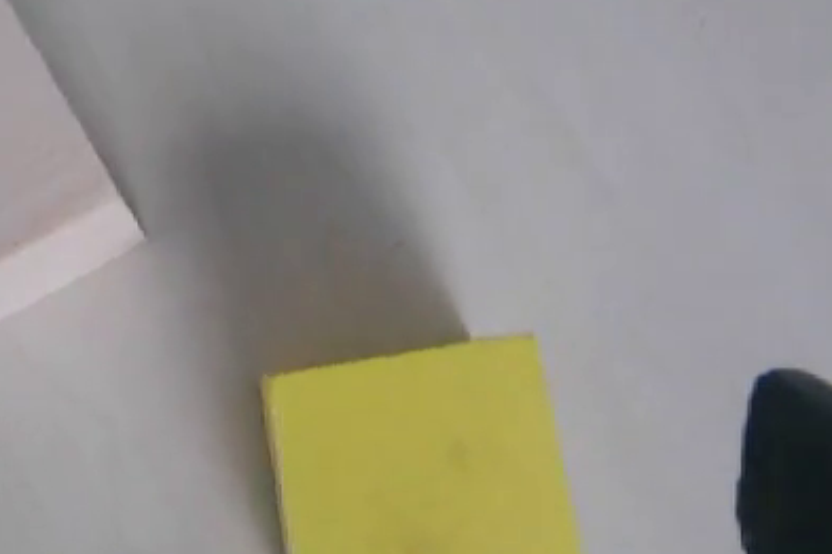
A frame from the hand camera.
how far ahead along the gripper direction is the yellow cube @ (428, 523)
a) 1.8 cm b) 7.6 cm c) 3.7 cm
b)
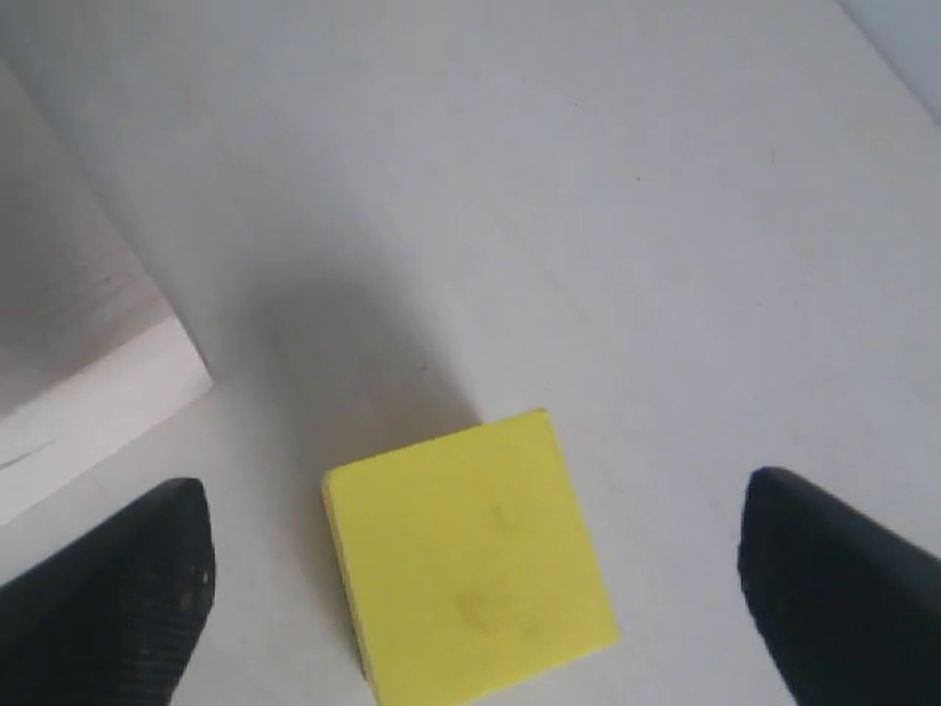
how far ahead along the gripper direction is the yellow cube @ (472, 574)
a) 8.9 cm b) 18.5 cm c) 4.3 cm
c)
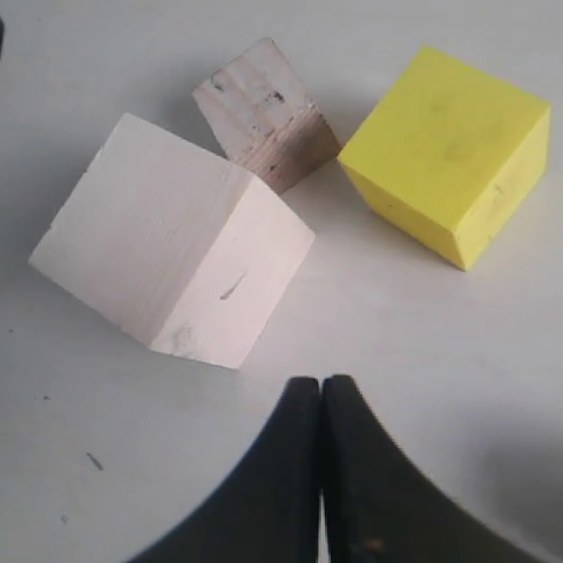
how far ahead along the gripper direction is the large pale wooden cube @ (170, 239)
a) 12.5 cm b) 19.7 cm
a)
